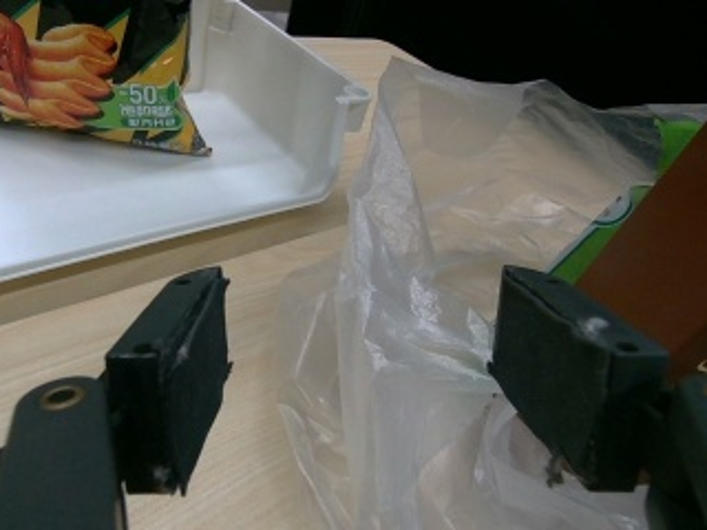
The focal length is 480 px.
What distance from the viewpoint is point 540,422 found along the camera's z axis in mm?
88

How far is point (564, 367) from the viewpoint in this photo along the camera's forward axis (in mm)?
81

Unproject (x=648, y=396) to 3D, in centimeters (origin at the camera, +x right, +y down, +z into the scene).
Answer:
(4.3, 1.9, 7.2)

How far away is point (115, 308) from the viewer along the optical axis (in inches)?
8.94

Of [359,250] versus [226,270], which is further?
[226,270]

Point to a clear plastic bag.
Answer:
(431,332)

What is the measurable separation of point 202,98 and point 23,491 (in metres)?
0.417

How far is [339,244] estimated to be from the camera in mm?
318

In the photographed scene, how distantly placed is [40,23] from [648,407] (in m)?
0.325

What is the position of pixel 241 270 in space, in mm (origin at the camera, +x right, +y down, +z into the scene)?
(-65, 3, 273)

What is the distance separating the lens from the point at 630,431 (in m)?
0.074

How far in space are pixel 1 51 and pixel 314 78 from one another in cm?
19.0

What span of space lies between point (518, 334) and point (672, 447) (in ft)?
0.104

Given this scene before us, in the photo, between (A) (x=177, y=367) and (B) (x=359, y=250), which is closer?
(A) (x=177, y=367)

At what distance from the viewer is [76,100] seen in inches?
11.27

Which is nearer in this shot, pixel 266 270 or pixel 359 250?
pixel 359 250

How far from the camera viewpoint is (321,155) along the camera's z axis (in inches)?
12.28

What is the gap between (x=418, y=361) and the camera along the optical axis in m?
0.136
